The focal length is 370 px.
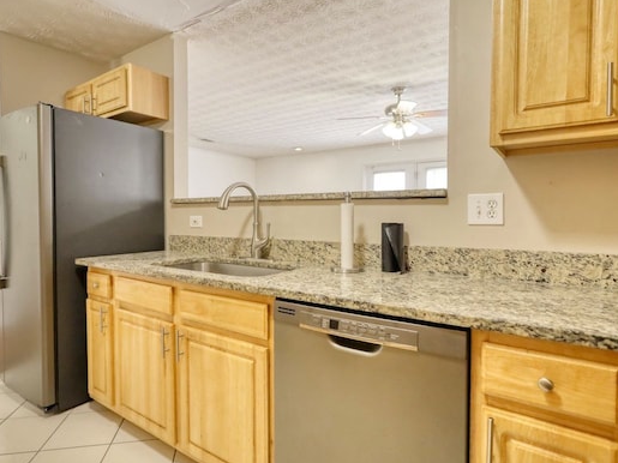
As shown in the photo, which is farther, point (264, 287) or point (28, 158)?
point (28, 158)

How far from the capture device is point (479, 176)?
56.9 inches

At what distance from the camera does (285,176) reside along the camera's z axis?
742cm

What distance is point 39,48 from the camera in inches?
99.2

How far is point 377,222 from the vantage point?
5.49 ft

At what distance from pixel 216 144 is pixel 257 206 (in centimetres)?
483

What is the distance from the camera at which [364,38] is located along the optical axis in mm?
2707

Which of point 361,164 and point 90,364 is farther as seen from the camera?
point 361,164

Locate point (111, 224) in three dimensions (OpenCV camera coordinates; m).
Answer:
(-1.19, -0.04, 2.15)

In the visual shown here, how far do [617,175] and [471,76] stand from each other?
1.93ft

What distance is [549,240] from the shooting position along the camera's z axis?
4.39 ft

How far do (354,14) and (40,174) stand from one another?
2.07 m

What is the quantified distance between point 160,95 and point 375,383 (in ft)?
7.48

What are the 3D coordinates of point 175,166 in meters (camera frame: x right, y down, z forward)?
(-0.91, -0.45, 2.47)

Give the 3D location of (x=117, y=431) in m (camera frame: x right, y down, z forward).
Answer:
(-0.97, 1.01, 1.84)

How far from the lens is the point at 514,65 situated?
1.12m

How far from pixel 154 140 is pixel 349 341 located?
1.97m

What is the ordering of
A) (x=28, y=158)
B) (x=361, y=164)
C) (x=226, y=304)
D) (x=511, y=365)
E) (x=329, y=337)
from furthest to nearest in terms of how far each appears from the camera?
(x=361, y=164) → (x=28, y=158) → (x=226, y=304) → (x=329, y=337) → (x=511, y=365)

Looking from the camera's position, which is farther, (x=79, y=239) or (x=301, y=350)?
(x=79, y=239)

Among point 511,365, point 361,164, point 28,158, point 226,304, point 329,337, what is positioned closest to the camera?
point 511,365

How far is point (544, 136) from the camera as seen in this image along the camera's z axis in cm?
112

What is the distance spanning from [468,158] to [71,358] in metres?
2.22

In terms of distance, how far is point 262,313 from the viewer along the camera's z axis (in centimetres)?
127
